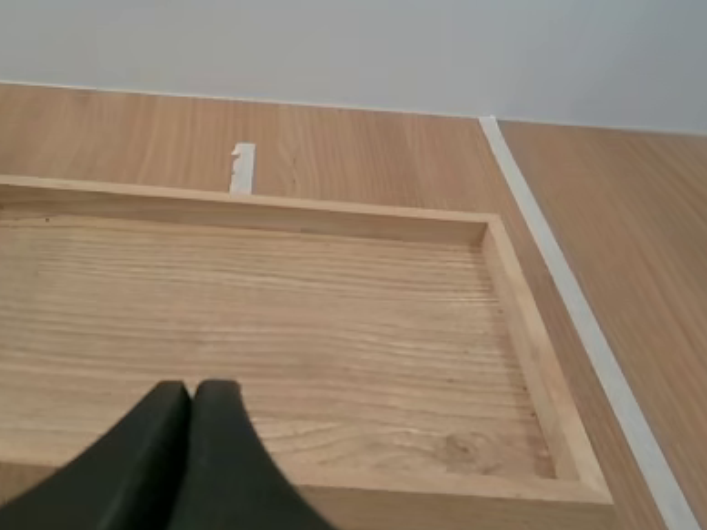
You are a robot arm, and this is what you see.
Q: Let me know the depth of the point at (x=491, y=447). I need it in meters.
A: 0.268 m from the camera.
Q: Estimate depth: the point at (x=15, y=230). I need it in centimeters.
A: 32.1 cm from the camera.
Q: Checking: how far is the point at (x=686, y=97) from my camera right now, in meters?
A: I'd say 0.500 m.
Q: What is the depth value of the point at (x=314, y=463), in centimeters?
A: 24.9 cm, roughly.
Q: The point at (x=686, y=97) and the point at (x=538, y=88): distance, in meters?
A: The distance is about 0.102 m.
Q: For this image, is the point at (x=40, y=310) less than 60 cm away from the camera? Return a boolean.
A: True
